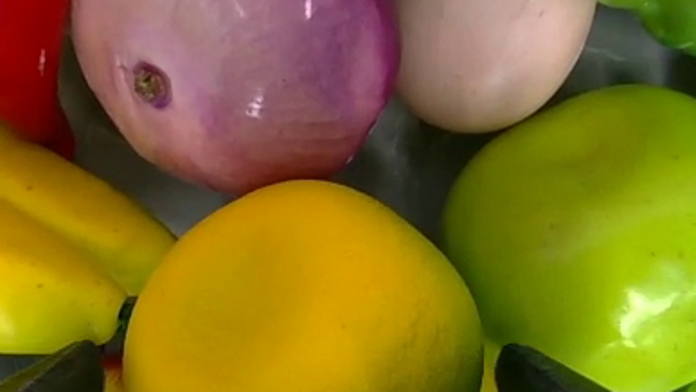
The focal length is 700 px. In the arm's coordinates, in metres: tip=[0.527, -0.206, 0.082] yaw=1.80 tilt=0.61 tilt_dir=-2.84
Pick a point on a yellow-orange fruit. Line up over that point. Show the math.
Yellow-orange fruit: at (303, 364)
Where the gripper would land: (304, 361)
Gap right in the image ≈ 0.002 m
Gap up in the image ≈ 0.012 m
Image right, in the arm's axes = (cos(yaw), sin(yaw)) = (cos(1.80), sin(1.80)) = (-0.227, 0.974)
Image up, in the arm's axes = (-sin(yaw), cos(yaw)) = (-0.974, -0.227)
Move = gap right × image right + gap up × image up = 0.002 × (-0.227, 0.974) + 0.012 × (-0.974, -0.227) = (-0.012, -0.001) m
New position = tip + move = (0.527, -0.206) + (-0.012, -0.001) = (0.515, -0.207) m
Distance to move = √((-0.012)² + (-0.001)²) = 0.012 m
Lined up before moving (within 0.02 m)? 0.012 < 0.02, so yes
